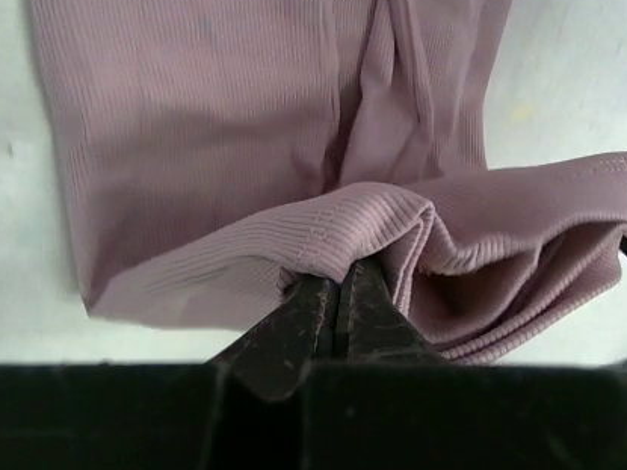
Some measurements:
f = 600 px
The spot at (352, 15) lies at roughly 8 inches from the camera.
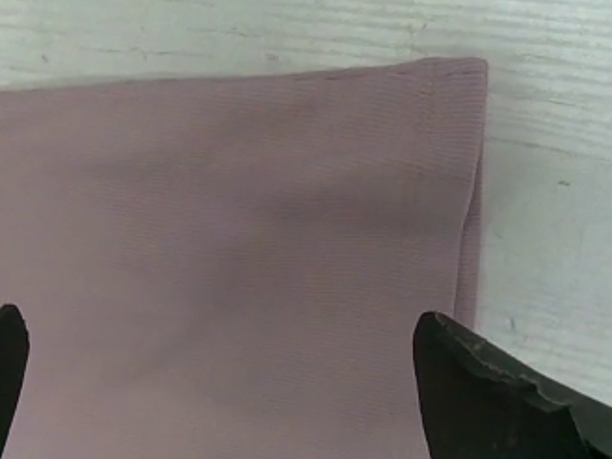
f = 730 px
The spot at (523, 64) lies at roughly 9 inches from the camera.
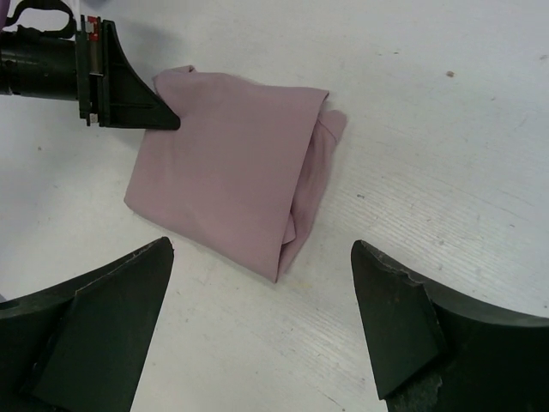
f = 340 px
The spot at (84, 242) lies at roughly 17 inches from the camera.
